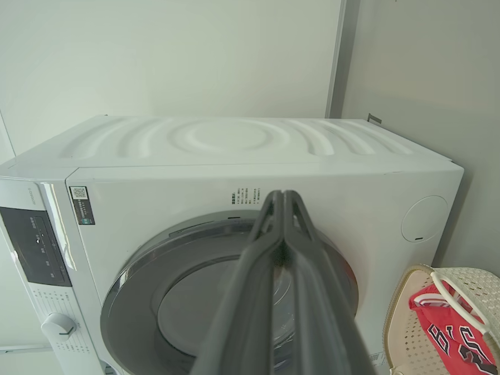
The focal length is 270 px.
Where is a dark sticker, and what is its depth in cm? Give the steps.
Location: (79, 191)
Edges: (77, 186), (86, 224)
Apparent span = sqrt((86 - 77)^2 + (224 - 186)^2) = 39 px
Real span ≈ 5.7 cm
Depth = focal length * real span / apparent span = 270 * 5.7 / 39 = 39.5 cm
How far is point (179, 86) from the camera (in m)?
0.86
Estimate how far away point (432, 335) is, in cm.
47.7
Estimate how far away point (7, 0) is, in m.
0.69
